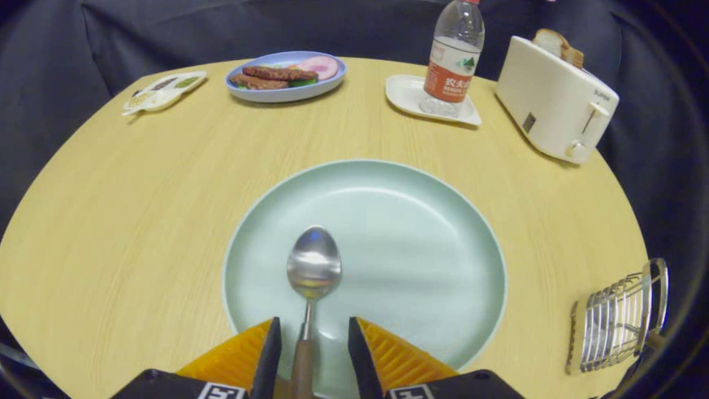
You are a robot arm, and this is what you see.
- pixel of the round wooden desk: (134,188)
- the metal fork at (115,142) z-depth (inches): not in frame
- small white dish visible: yes
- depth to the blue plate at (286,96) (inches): 13.1
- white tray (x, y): (404,93)
